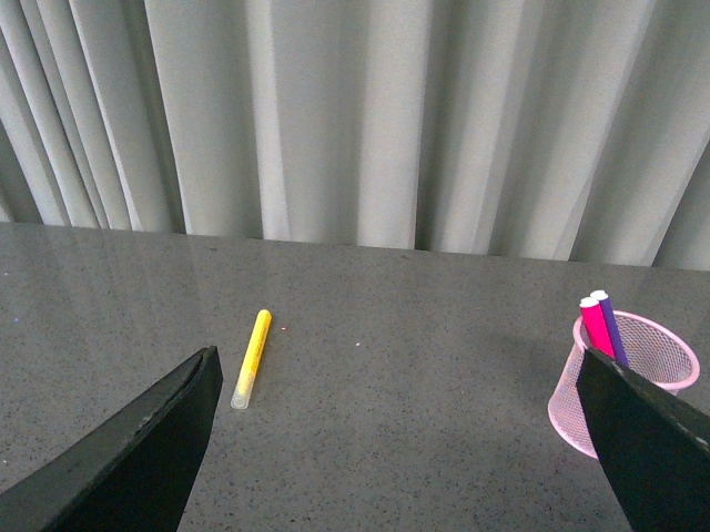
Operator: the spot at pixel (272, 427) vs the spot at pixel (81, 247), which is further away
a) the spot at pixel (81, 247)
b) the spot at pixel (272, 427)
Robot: a
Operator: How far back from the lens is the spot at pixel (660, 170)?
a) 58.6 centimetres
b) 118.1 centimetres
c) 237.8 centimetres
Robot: a
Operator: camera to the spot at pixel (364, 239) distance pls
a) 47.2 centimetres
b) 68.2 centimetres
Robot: b
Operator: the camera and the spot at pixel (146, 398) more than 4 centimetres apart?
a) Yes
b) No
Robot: a
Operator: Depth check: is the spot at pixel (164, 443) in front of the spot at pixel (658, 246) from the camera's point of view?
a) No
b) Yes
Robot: b
